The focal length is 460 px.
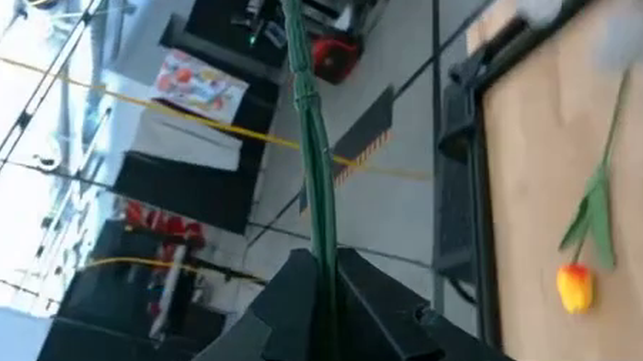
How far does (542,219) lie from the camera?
569mm

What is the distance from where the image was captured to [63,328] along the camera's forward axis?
3221mm

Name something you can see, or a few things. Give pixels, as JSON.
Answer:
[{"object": "thin stem", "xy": [302, 69]}]

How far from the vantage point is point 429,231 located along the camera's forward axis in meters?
2.479

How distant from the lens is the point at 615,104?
0.534 meters

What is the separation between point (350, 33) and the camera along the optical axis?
4601mm

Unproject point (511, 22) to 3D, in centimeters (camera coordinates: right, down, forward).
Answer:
(29.5, -24.7, 74.3)

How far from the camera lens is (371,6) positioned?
475.1 centimetres

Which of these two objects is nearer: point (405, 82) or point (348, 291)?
point (348, 291)

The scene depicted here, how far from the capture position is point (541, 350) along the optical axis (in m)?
0.507

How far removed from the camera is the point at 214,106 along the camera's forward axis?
16.102 feet

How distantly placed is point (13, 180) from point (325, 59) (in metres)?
2.976

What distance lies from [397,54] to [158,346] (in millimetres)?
2900

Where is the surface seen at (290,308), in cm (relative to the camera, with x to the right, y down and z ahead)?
(-0.5, 2.0, 7.1)

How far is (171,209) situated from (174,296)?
1.395 metres

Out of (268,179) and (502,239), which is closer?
(502,239)

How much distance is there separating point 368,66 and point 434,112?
160.3 centimetres

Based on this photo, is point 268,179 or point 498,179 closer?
point 498,179
